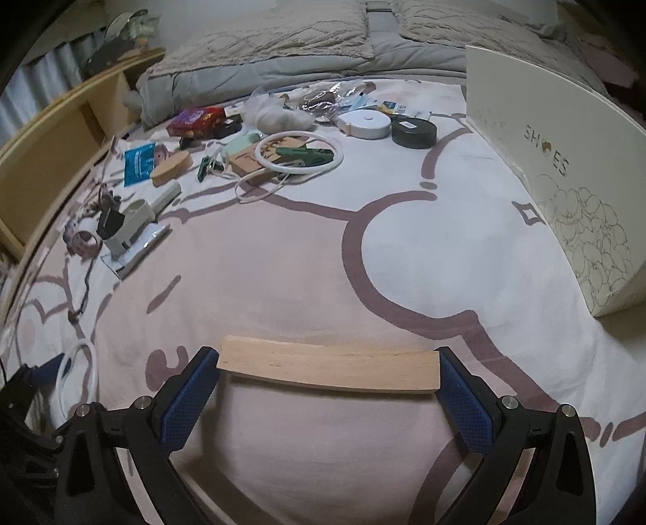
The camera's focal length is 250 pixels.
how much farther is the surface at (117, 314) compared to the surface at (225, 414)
4.6 cm
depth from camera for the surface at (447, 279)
12.2 cm
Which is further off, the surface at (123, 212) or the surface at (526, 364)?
the surface at (123, 212)
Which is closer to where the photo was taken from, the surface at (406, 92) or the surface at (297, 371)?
the surface at (297, 371)
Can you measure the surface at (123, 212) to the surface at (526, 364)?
35.2 cm
